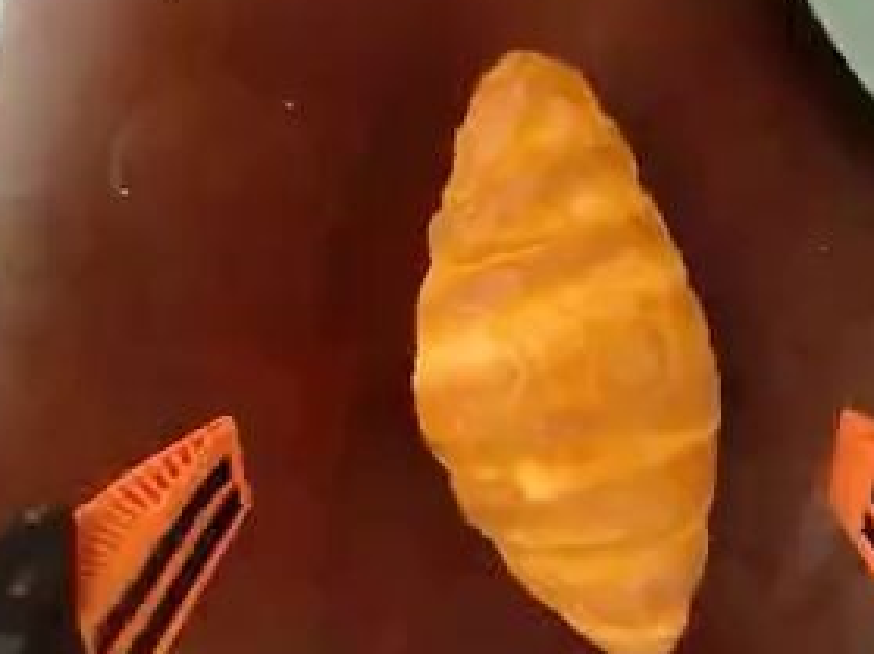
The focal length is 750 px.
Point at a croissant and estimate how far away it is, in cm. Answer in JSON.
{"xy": [565, 364], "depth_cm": 14.9}
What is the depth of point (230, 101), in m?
0.19
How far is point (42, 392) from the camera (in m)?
0.20
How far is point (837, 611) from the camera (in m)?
0.20
